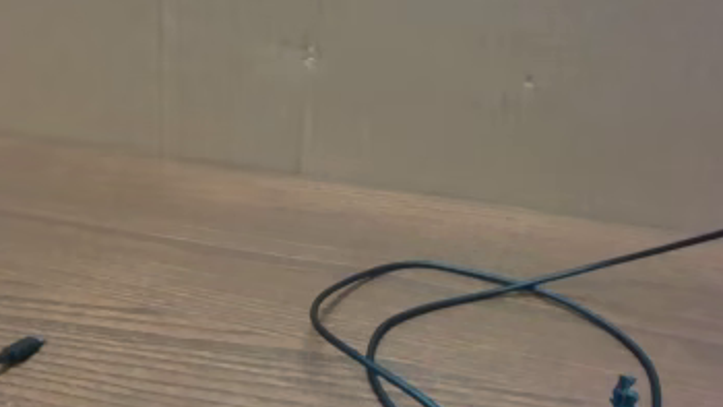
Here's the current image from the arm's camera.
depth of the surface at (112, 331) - 41.0 cm
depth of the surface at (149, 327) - 41.7 cm
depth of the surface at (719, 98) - 57.7 cm
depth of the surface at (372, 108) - 62.7 cm
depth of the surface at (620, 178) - 61.4 cm
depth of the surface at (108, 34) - 64.2 cm
